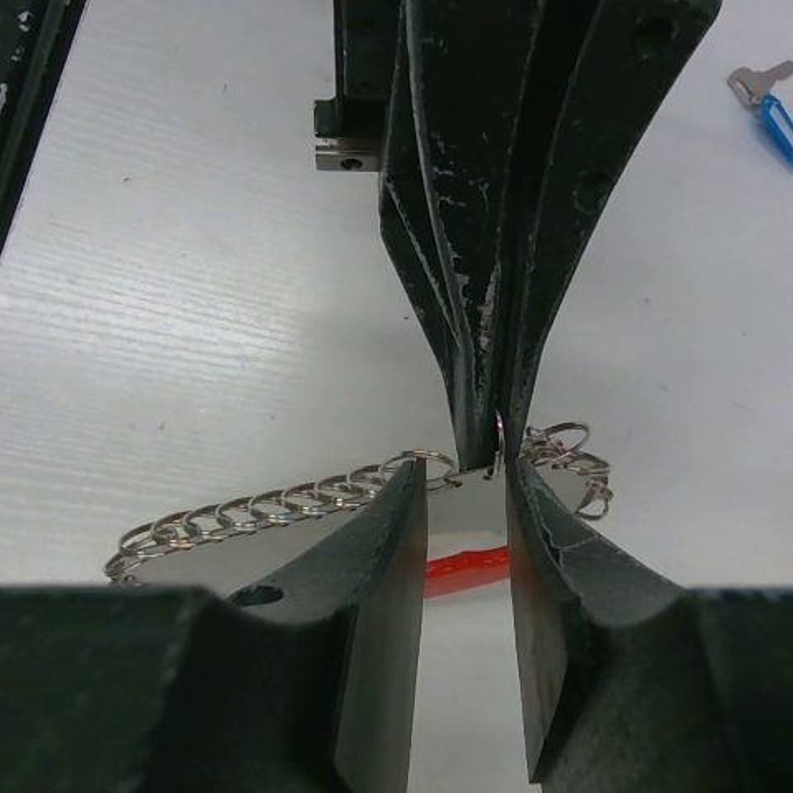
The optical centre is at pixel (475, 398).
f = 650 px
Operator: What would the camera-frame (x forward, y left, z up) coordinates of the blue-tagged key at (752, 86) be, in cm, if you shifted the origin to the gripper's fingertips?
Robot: (20.7, -15.6, 19.1)
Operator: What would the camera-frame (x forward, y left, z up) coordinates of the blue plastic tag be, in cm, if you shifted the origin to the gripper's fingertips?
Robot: (19.6, -16.4, 16.9)
